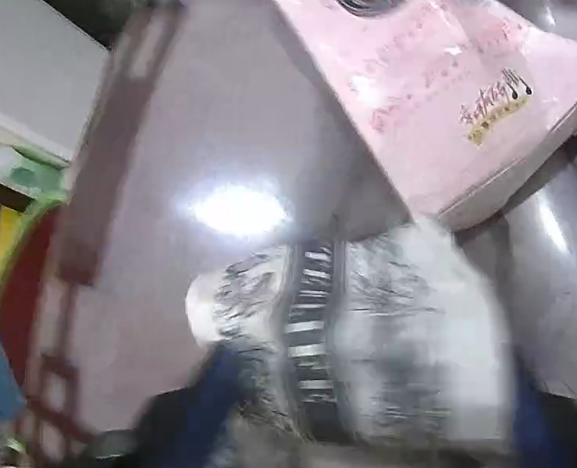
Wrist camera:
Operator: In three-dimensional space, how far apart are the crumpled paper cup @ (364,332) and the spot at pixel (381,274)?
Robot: approximately 1.7 centimeters
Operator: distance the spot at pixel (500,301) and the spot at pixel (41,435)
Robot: approximately 25.0 centimeters
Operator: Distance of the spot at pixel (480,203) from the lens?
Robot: approximately 13.3 centimeters
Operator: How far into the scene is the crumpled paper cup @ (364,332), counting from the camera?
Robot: approximately 10.8 centimeters
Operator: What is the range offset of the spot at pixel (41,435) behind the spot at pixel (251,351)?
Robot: approximately 11.6 centimeters
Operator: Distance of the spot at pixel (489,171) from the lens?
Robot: approximately 12.2 centimeters
